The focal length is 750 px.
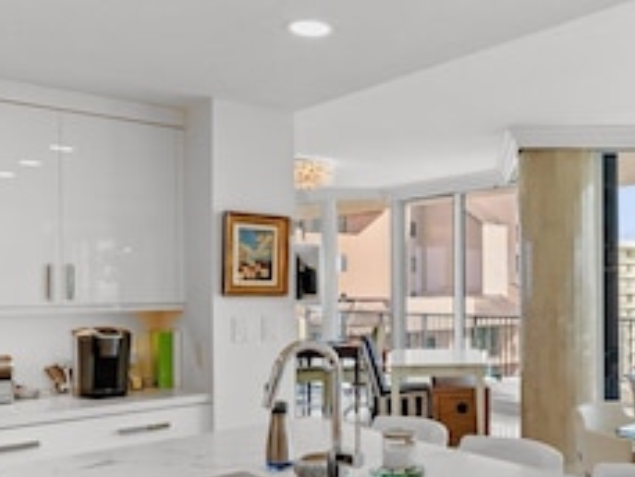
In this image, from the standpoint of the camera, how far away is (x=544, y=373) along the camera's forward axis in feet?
16.6

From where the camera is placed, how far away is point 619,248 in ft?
17.1

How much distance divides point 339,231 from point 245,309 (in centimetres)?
479

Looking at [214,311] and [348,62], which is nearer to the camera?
[348,62]

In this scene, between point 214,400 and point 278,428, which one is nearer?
point 278,428

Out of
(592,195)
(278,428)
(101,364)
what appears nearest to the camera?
(278,428)

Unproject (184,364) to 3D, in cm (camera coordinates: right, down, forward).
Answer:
(-60, 63, 387)

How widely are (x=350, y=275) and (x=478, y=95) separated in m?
4.45

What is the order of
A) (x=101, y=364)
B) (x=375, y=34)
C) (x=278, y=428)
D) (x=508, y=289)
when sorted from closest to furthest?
(x=278, y=428) → (x=375, y=34) → (x=101, y=364) → (x=508, y=289)

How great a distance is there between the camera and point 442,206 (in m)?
7.73

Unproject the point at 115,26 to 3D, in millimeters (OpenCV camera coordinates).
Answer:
(-630, -701, 2771)

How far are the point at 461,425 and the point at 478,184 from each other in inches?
114

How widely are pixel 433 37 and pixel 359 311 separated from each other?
19.8ft

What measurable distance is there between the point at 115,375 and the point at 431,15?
2128 mm

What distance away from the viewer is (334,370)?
1.85m

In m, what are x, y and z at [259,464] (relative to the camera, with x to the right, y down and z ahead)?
(-0.14, 0.61, 2.07)

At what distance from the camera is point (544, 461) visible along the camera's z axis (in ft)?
7.07

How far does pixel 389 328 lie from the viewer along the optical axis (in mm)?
8089

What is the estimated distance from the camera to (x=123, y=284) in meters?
3.78

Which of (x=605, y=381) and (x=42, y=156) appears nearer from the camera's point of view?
(x=42, y=156)

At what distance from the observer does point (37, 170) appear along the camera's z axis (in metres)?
3.61

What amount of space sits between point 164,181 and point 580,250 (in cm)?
285

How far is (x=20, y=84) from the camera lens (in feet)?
11.7
